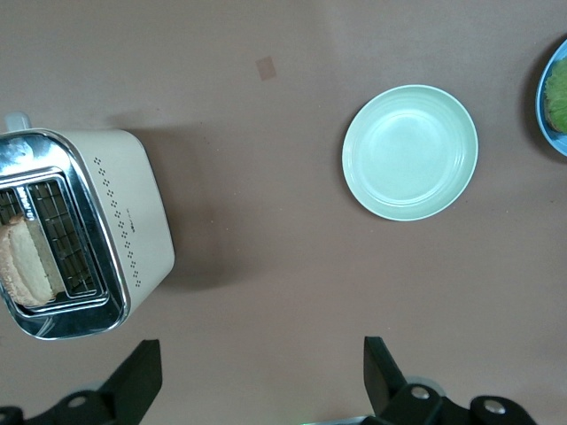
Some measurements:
Would turning the camera right reduce the error in centring the toaster?
no

Suppose the image were accidentally flipped top-to-bottom. On which side of centre would the green plate at pixel x=410, y=150 then be, right or left?
right

